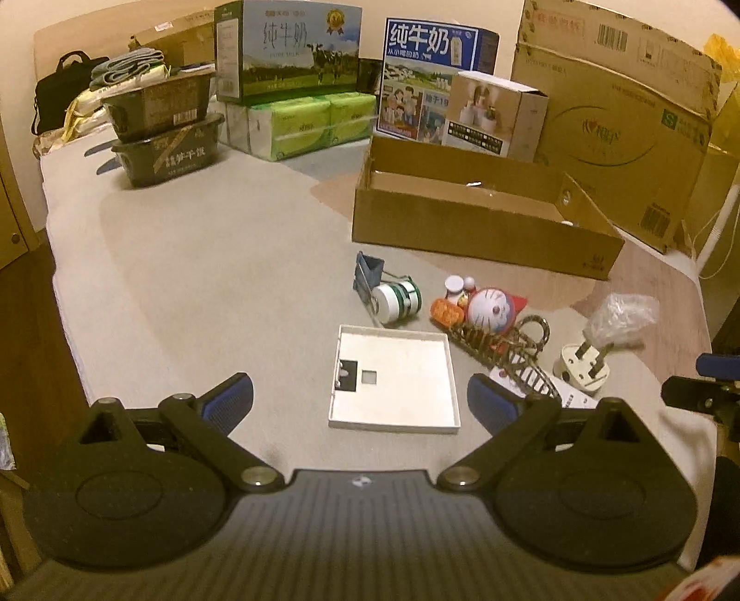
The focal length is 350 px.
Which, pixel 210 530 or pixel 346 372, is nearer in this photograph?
pixel 210 530

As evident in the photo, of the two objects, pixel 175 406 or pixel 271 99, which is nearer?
pixel 175 406

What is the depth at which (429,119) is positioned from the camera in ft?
2.095

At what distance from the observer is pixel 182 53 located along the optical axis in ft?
3.072

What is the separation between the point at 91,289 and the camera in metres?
0.289

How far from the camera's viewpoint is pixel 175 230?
0.378 m

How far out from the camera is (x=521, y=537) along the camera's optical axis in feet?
0.133

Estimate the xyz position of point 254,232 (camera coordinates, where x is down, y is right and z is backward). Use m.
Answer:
(-0.070, -0.123, -0.383)

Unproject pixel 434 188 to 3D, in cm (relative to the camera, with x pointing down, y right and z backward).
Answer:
(-16.1, 11.3, -50.7)

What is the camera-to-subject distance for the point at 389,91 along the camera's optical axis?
0.665 metres

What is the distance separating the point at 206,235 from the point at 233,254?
0.057m

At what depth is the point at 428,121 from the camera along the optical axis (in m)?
0.645

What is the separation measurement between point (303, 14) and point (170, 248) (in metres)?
0.479

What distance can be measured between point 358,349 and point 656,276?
0.498 meters

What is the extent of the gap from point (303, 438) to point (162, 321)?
16.6 centimetres

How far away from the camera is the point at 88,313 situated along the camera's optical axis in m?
0.265

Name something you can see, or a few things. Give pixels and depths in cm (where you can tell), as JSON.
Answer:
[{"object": "blue binder clip", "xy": [369, 272], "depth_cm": 28.7}, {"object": "flat white square tray", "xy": [394, 378], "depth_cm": 24.9}, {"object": "twisted wire rack", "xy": [507, 349]}, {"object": "white plug", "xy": [584, 373], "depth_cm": 23.9}, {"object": "crinkly clear bag", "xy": [622, 319]}, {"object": "open cardboard box", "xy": [481, 236], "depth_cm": 35.5}]

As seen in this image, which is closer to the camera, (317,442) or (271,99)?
(317,442)
